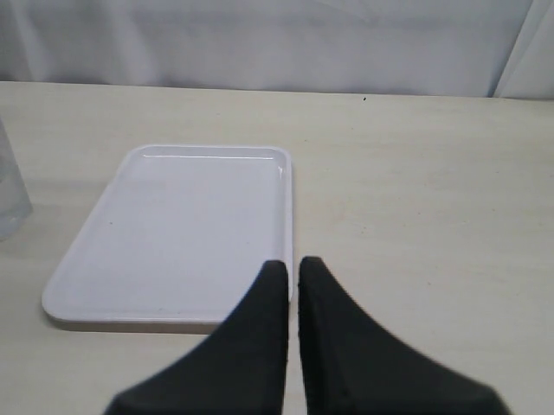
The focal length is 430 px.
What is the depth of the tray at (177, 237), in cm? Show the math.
Real size ≈ 20.0 cm
Edges: (80, 233), (292, 236)
Size in pixels = √((292 - 80)² + (236 - 233)²) = 212 px
Depth = focal length × real size / size in pixels = 430 × 20.0 / 212 = 40.6 cm
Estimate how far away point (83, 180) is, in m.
0.492
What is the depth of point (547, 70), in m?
0.681
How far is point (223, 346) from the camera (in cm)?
7.1
